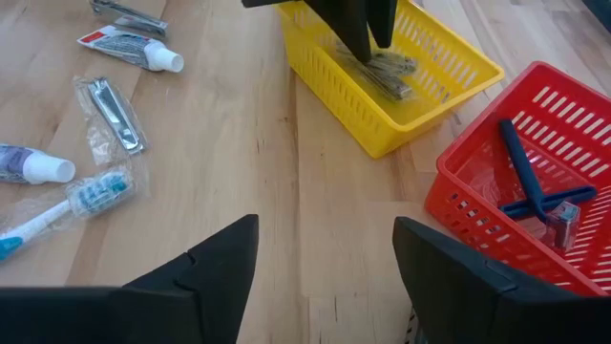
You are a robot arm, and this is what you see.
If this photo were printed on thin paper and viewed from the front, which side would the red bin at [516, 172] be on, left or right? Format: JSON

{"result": "right"}

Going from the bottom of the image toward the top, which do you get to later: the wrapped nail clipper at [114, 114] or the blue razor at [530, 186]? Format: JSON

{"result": "the wrapped nail clipper"}

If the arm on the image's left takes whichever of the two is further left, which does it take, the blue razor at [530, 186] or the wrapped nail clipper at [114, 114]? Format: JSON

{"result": "the wrapped nail clipper"}

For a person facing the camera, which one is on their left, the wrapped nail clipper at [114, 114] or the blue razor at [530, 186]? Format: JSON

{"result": "the blue razor"}

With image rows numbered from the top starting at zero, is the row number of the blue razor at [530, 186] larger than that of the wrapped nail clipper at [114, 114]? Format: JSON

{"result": "yes"}

